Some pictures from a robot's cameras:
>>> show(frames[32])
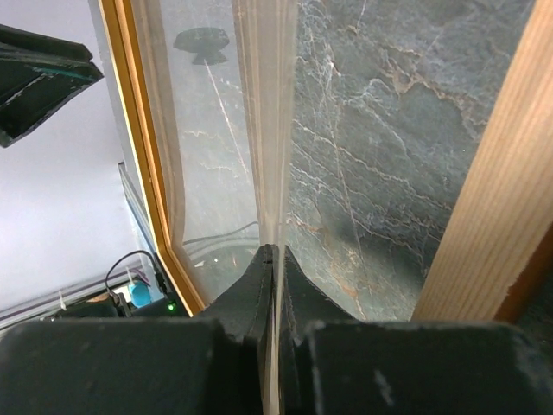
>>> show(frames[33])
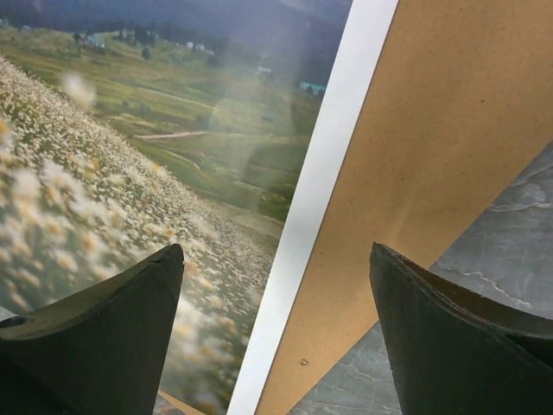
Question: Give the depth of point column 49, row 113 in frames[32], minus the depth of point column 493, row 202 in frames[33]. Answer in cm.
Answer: 10.9 cm.

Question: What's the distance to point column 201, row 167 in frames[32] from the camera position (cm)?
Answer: About 25.6 cm.

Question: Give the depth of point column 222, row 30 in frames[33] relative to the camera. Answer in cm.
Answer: About 16.3 cm.

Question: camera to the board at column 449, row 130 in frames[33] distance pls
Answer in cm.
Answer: About 15.3 cm.

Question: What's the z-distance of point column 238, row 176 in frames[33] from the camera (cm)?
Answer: About 18.4 cm.

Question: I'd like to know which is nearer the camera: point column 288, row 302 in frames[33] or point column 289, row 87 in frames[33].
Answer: Point column 289, row 87 in frames[33].

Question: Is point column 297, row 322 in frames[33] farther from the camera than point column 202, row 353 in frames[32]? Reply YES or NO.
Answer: YES.

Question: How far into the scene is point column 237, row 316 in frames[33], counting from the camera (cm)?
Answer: About 21.4 cm.

